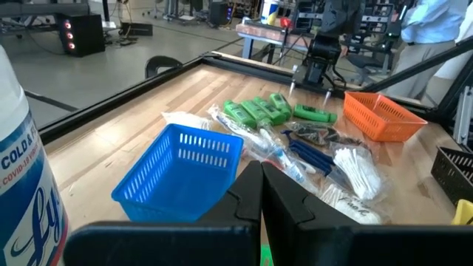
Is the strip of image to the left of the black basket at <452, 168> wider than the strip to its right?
yes
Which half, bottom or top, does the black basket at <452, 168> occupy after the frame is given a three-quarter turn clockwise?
top
